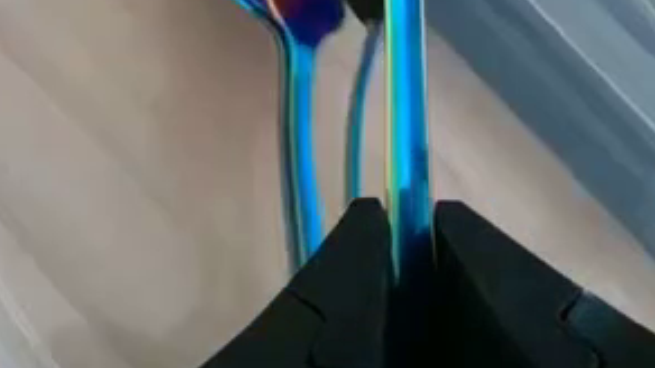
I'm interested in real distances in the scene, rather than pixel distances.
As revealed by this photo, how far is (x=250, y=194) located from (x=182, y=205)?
0.060ft

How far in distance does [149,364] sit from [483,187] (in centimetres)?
10.9

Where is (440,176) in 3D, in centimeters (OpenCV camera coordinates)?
(3.4, -0.3, 21.9)

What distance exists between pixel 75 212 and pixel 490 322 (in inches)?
5.27

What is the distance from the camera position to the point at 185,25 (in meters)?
0.206

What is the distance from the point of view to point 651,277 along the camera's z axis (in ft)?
0.761

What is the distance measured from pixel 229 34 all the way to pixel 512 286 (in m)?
0.151

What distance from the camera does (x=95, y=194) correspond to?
185 millimetres

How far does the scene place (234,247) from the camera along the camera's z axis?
0.193 metres

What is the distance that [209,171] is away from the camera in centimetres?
19.6

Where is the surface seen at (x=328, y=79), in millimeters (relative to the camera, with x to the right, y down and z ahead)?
(1, -32, 216)

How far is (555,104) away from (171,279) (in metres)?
0.129

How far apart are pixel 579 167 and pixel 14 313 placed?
167 millimetres

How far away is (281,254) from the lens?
7.74 inches

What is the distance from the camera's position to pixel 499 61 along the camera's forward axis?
229mm

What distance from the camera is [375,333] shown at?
0.222ft

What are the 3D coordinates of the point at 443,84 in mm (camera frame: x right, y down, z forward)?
(37, -32, 228)

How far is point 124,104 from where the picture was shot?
0.194 meters
